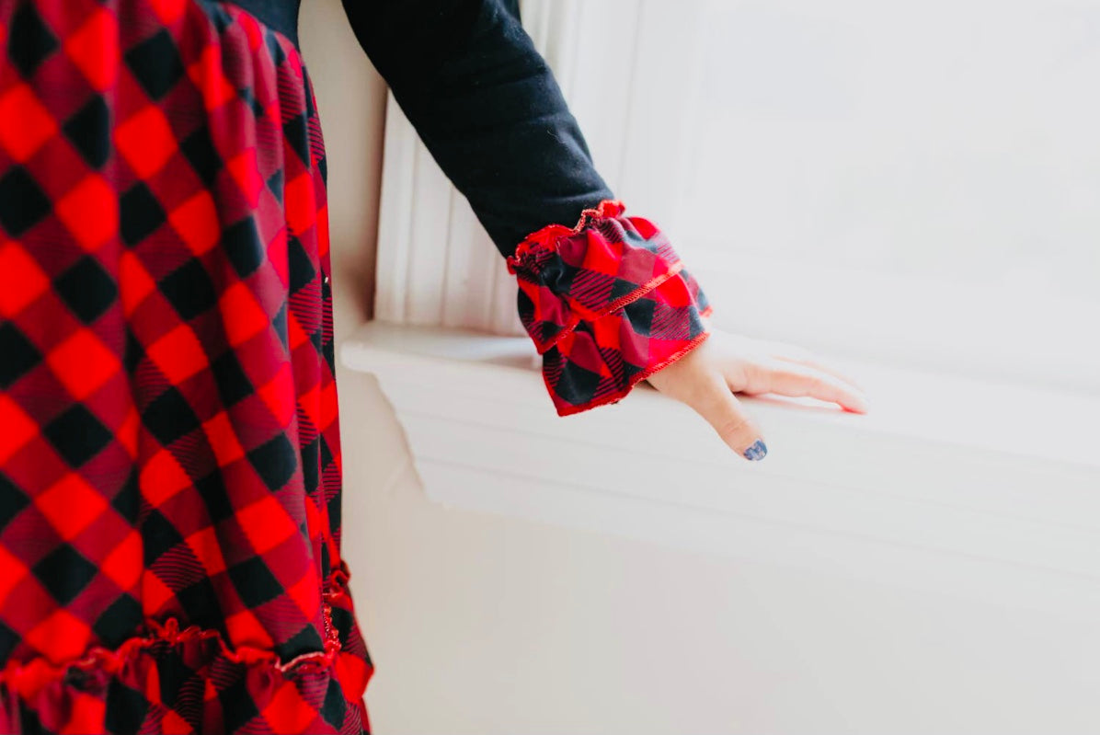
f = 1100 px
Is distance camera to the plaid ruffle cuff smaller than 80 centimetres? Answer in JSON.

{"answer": true}

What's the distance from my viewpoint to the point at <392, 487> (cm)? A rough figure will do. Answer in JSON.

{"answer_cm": 69}

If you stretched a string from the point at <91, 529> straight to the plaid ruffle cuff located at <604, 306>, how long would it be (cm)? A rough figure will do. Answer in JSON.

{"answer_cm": 25}

